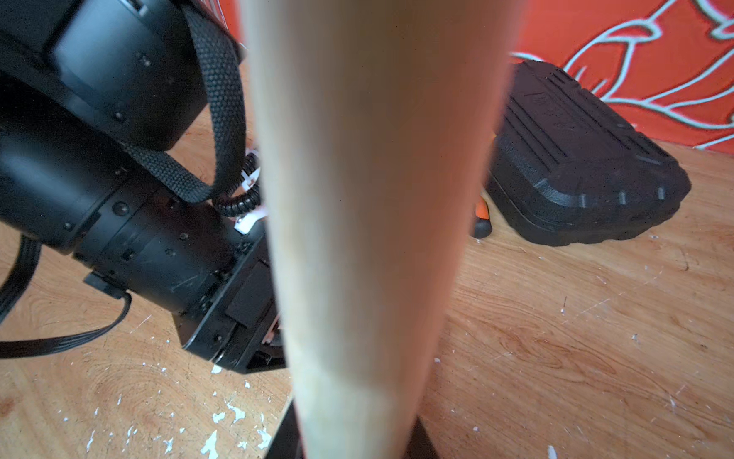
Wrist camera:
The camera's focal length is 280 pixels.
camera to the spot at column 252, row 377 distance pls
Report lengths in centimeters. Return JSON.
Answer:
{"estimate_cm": 22.5}
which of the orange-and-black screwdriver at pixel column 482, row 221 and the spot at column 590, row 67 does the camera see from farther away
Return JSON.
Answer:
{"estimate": "spot at column 590, row 67"}
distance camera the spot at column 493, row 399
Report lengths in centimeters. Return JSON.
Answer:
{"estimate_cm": 21.6}
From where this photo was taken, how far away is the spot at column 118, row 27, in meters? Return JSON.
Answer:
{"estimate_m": 0.094}
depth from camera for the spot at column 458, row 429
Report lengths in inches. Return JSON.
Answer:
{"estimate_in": 8.1}
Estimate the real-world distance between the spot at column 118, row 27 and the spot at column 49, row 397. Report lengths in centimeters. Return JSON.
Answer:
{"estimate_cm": 29.0}
